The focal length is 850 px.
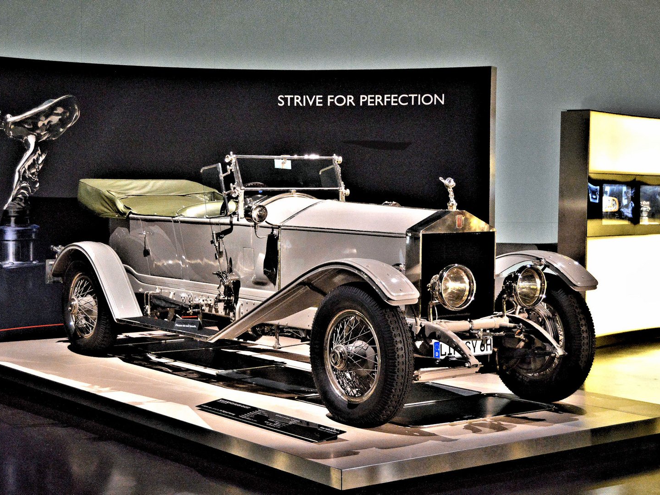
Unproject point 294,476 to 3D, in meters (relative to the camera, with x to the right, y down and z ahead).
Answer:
(-0.16, 1.02, 3.79)

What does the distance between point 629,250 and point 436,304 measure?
3925mm

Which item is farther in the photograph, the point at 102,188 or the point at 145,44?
the point at 145,44

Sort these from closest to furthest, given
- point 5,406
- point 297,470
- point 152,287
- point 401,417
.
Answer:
point 297,470 → point 401,417 → point 5,406 → point 152,287

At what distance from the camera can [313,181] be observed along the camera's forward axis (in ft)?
19.4

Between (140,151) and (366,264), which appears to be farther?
(140,151)

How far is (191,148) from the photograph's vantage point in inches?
310

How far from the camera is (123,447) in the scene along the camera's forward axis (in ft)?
14.4

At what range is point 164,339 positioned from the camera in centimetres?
710

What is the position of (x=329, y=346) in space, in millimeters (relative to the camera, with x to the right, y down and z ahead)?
(-1, 503, 4297)

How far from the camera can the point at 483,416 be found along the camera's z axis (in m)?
4.45

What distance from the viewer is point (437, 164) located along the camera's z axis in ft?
24.4

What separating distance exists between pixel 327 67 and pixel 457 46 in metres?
1.31

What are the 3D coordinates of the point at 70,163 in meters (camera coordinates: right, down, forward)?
(-2.32, -0.75, 7.56)

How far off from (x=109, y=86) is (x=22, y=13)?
117 centimetres

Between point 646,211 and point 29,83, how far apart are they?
5748mm

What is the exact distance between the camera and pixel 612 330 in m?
7.79

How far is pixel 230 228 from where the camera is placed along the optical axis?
5.52 metres

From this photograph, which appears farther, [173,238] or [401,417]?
[173,238]

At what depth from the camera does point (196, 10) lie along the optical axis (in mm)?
8484

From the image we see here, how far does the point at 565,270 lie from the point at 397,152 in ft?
9.88

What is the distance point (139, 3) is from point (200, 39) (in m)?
0.69

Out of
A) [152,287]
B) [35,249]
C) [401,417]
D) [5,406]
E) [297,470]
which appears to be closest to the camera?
[297,470]
